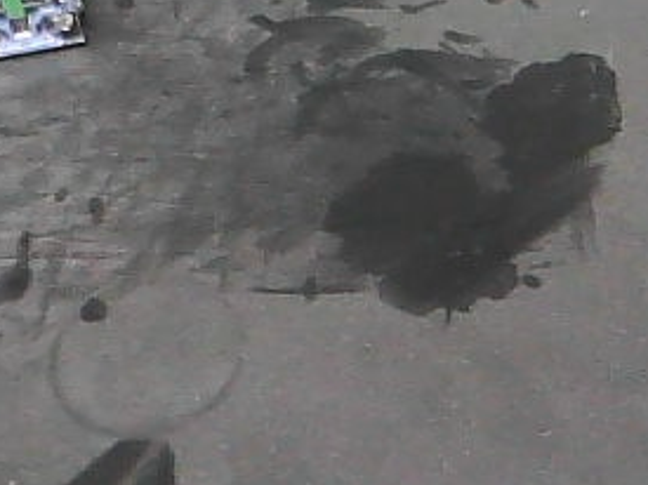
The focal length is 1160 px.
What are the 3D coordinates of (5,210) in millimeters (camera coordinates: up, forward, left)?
(8, 320, 82)

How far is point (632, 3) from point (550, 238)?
103 mm

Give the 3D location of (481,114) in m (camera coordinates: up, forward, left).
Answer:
(0.037, 0.331, -0.045)

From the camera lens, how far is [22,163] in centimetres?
33.1

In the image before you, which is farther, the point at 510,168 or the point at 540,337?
the point at 510,168

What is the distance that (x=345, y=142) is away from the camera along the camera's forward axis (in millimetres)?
328

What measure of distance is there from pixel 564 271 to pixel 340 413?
0.225 ft

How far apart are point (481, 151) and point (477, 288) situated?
48 mm

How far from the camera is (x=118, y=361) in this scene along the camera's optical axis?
0.937 feet

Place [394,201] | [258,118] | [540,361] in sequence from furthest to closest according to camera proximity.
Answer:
1. [258,118]
2. [394,201]
3. [540,361]

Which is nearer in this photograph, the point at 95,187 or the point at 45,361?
the point at 45,361

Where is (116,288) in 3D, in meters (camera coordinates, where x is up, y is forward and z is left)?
(-0.011, 0.300, 0.051)

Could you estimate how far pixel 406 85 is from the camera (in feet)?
1.118

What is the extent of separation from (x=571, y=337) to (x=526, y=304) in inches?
0.58

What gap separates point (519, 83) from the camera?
33.8cm

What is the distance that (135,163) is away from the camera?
0.328 m

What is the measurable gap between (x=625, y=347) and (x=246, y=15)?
163mm

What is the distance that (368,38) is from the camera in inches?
14.00

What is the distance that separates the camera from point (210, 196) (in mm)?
317

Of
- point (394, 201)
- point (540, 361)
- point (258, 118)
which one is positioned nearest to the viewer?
point (540, 361)

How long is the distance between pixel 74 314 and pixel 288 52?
10.7cm

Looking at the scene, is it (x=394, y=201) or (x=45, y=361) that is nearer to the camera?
(x=45, y=361)

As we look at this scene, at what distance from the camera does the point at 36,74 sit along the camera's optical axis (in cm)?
35.4
